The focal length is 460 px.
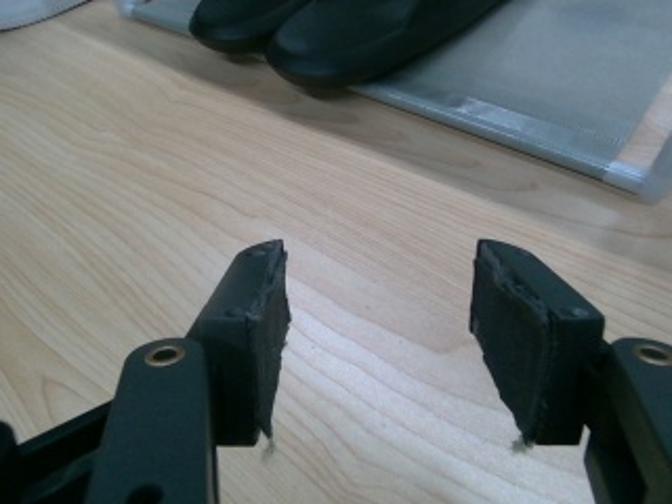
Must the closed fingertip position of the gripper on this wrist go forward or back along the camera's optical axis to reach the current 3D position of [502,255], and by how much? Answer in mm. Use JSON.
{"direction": "back", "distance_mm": 18}

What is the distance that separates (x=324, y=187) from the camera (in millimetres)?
261

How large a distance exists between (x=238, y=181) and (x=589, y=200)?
0.19 m

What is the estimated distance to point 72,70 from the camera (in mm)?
393

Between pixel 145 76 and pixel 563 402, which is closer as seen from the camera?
pixel 563 402

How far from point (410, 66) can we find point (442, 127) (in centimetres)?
6.1

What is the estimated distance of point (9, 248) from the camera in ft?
0.90

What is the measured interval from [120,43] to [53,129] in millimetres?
116

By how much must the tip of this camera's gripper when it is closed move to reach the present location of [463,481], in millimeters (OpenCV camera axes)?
(35, 77, 51)

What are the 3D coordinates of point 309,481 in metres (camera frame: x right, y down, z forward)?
(-0.010, 0.087, 0.172)

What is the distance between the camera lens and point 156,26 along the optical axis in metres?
0.41

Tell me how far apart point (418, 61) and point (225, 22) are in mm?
140

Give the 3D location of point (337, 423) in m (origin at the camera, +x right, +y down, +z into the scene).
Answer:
(0.001, 0.069, 0.183)

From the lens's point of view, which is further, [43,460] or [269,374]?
[269,374]

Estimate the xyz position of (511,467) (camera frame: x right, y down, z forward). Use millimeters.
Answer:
(64, 78, 164)

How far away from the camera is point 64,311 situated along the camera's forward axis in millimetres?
239

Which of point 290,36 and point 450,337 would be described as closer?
point 450,337

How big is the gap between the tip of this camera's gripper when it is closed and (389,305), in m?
0.10

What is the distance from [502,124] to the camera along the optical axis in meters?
0.26

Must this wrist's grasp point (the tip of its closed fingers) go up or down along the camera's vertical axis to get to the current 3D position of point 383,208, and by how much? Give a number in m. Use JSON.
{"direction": "up", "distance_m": 0.030}

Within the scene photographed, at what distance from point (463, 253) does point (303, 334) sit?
86 millimetres

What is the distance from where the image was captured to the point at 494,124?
0.26 metres

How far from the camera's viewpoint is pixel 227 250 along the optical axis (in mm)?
246

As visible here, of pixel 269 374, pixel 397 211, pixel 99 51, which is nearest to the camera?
pixel 269 374

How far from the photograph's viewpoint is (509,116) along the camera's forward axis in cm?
26.2

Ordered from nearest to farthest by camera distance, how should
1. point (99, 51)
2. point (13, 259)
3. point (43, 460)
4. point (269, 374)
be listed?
point (43, 460) → point (269, 374) → point (13, 259) → point (99, 51)

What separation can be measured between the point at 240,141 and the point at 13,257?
0.15 meters
